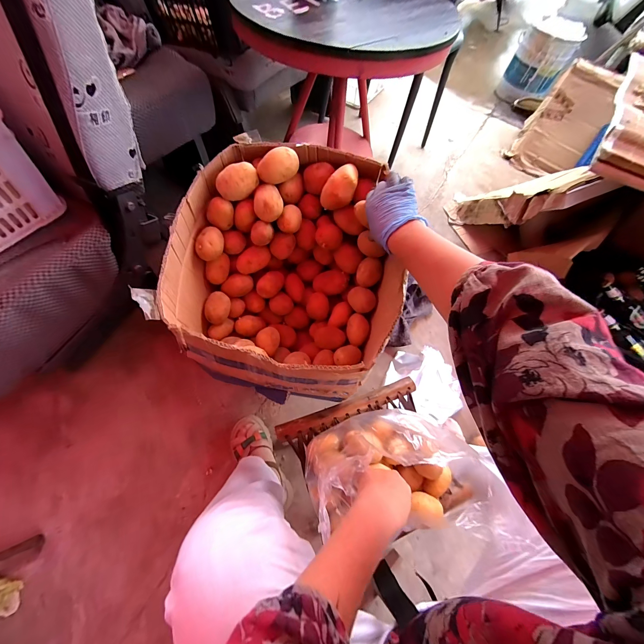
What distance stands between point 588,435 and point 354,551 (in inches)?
10.03

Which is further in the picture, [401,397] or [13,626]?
[13,626]

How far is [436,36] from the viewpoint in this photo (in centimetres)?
59.1

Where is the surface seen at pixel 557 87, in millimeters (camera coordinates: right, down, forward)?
(1014, -1012, 1201)

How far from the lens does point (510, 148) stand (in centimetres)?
134.4

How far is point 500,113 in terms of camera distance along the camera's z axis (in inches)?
56.82

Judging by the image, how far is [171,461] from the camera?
805mm

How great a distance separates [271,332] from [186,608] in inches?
15.53

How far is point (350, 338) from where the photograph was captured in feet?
1.88

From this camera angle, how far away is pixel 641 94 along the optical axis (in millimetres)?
805

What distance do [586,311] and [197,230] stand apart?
0.56 meters

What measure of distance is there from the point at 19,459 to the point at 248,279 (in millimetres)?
917

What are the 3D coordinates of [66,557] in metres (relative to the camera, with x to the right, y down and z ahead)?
(-0.657, 0.607, 0.718)

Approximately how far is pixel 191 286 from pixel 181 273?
0.03 meters

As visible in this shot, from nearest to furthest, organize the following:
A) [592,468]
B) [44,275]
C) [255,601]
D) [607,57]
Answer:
[592,468], [255,601], [44,275], [607,57]

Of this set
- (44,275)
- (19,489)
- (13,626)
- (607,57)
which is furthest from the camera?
(607,57)

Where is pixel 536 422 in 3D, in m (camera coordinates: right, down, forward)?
(0.171, 0.080, 0.222)

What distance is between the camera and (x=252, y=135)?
48.8 cm

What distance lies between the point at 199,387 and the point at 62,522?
1.549ft

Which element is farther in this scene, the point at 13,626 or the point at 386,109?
the point at 386,109

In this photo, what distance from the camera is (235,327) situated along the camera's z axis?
0.57m

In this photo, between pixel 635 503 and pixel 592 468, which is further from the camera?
pixel 592 468

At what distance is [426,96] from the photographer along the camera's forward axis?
1.22 meters
